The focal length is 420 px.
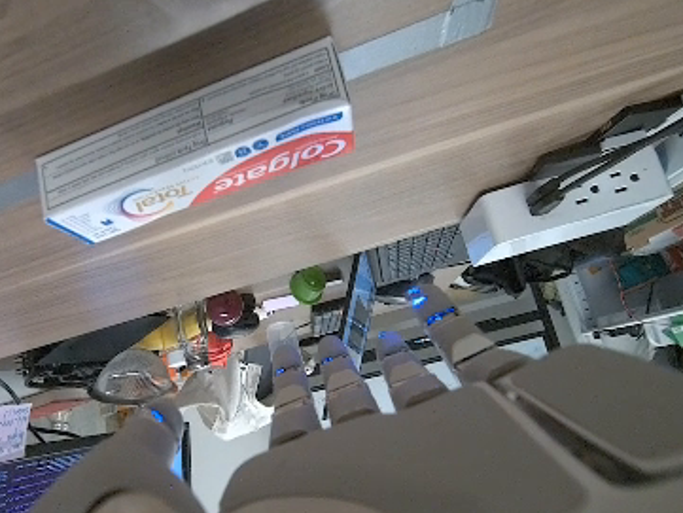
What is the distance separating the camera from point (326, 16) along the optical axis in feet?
0.567

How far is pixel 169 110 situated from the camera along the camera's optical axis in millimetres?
177

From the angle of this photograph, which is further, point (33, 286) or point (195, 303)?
point (195, 303)

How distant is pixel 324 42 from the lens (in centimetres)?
18.1

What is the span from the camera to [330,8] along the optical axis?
0.559 feet

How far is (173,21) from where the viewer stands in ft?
0.489

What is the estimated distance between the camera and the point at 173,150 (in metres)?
0.173

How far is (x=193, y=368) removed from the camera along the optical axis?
0.532 m

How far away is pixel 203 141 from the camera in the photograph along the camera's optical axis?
6.80 inches

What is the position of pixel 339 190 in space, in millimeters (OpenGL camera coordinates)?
(-4, 42, -311)

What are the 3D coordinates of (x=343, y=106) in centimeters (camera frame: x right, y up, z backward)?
(-0.1, 5.4, -17.7)

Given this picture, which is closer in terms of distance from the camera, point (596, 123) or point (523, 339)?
point (596, 123)

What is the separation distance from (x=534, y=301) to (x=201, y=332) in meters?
1.725

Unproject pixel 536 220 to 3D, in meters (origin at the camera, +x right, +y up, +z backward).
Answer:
(0.157, 0.024, -0.392)

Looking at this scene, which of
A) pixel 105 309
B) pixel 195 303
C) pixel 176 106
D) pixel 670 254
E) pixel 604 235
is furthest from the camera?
pixel 670 254

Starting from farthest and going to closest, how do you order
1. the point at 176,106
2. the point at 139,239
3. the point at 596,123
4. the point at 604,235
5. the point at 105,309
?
the point at 604,235 > the point at 105,309 > the point at 596,123 > the point at 139,239 > the point at 176,106

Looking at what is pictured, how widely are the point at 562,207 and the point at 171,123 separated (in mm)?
332

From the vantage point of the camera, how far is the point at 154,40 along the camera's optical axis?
0.153 meters

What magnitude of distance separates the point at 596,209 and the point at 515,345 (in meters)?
1.679

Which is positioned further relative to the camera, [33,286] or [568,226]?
[568,226]

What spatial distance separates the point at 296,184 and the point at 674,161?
1.420 m

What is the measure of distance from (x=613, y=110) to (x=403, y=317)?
1854mm

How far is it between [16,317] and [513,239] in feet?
1.455
